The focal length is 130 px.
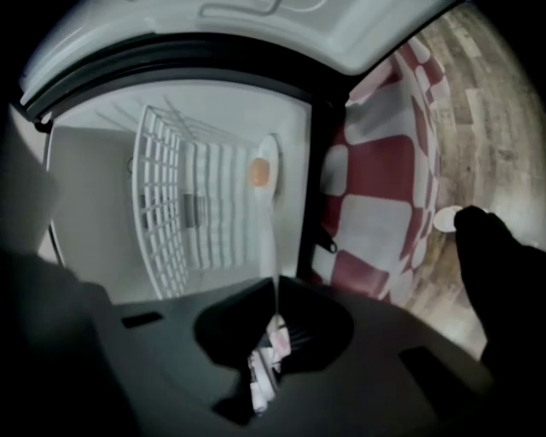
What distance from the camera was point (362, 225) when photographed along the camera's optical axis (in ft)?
0.424

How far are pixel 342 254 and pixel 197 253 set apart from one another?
0.344 m

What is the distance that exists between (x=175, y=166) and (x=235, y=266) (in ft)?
0.991

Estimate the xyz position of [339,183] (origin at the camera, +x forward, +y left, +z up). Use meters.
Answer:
(0.157, -0.084, 0.041)

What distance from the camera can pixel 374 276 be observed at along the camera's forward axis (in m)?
0.111

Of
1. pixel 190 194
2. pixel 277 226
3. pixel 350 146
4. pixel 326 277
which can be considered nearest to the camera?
pixel 350 146

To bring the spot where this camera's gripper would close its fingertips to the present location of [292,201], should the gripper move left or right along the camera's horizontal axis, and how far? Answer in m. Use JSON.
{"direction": "right", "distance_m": 0.031}

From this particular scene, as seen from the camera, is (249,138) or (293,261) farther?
(249,138)

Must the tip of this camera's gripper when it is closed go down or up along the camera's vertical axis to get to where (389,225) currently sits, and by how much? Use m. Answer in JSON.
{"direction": "up", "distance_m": 0.042}

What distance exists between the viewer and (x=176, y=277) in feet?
0.705

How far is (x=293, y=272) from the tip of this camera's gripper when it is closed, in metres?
0.091

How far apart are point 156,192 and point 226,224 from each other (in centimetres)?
18.4

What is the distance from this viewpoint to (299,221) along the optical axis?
0.550 feet

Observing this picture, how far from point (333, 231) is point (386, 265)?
0.078 metres

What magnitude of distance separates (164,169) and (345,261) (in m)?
0.321

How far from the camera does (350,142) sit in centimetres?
13.5

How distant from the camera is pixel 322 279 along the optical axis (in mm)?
185

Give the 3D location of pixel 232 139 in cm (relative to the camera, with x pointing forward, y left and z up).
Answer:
(24.7, 9.2, 16.2)

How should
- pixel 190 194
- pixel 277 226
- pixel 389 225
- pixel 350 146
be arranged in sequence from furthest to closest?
pixel 190 194
pixel 277 226
pixel 350 146
pixel 389 225

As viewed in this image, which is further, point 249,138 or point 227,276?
point 227,276

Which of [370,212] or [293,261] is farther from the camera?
[293,261]

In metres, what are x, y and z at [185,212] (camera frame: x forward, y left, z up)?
(0.283, 0.223, 0.005)

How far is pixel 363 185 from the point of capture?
0.126 meters

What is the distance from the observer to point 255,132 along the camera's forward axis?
21.7 cm

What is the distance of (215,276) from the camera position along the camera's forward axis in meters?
0.306

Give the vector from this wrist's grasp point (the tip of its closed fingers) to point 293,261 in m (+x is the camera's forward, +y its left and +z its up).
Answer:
(0.076, -0.034, -0.016)

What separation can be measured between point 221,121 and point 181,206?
8.30 inches
